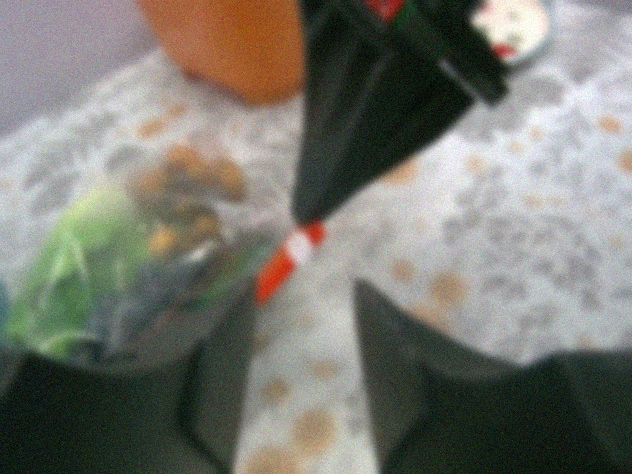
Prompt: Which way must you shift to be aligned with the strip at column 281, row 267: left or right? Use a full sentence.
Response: In this image, the strip at column 281, row 267 sits on the gripper's left.

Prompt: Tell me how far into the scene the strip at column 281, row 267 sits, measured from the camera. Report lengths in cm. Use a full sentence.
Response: Along the camera's viewing axis, the strip at column 281, row 267 is 18.5 cm out.

